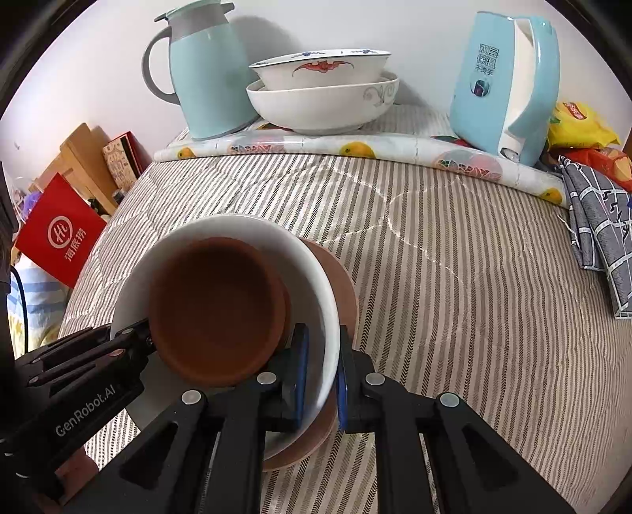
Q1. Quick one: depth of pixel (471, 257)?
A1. Approximately 17.7 centimetres

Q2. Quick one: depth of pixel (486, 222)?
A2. Approximately 19.2 centimetres

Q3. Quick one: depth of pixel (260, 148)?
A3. Approximately 26.3 centimetres

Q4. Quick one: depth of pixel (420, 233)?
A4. Approximately 19.4 centimetres

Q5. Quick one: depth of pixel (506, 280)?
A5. Approximately 16.1 centimetres

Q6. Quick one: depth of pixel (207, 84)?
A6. Approximately 24.3 centimetres

